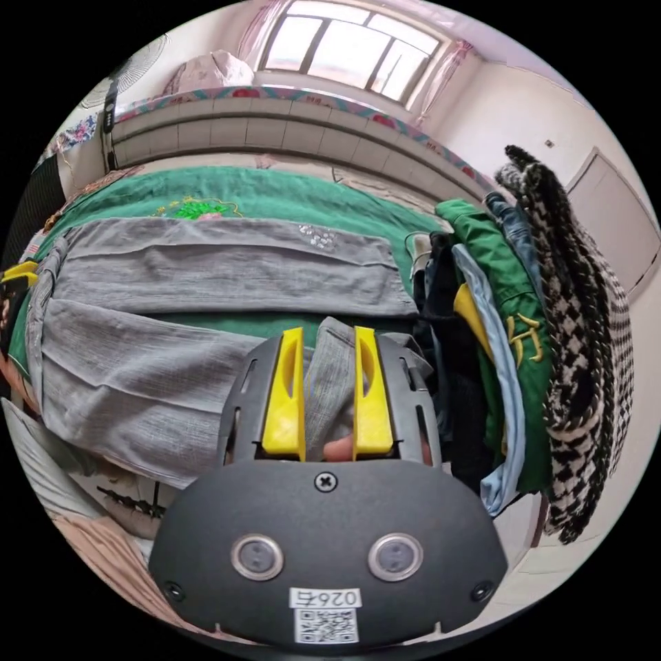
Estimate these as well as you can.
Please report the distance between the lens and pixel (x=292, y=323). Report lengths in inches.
about 14.6 inches
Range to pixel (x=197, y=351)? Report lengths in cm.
about 28.2 centimeters
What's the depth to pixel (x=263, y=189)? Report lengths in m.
about 0.550 meters
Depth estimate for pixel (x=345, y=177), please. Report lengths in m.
about 0.810 meters
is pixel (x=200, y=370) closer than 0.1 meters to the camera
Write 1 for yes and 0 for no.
0
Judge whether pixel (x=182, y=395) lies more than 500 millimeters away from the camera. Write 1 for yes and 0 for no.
0
